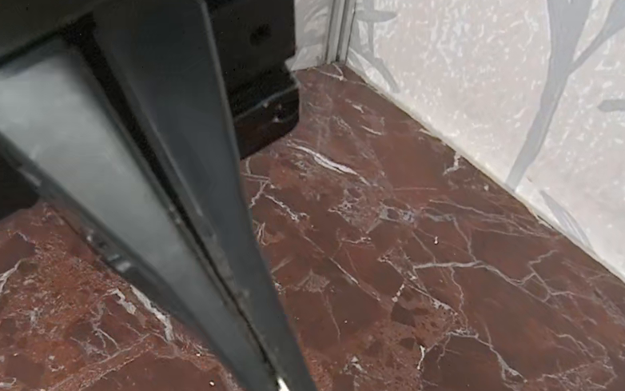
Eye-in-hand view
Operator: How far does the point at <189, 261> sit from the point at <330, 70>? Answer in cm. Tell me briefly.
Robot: The Euclidean distance from the point at <330, 70> to the point at <189, 261> measures 84.4 centimetres.
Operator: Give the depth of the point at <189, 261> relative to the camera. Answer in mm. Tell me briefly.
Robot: In camera coordinates, the point at <189, 261> has a depth of 100 millimetres.
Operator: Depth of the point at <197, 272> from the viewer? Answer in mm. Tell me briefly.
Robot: Along the camera's viewing axis, the point at <197, 272> is 100 millimetres out.
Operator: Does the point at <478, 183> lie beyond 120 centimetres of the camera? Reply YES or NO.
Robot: NO
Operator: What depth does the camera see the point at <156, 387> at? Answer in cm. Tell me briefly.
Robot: Measured from the camera, the point at <156, 387> is 41.8 centimetres away.
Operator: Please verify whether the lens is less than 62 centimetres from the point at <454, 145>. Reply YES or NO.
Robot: NO
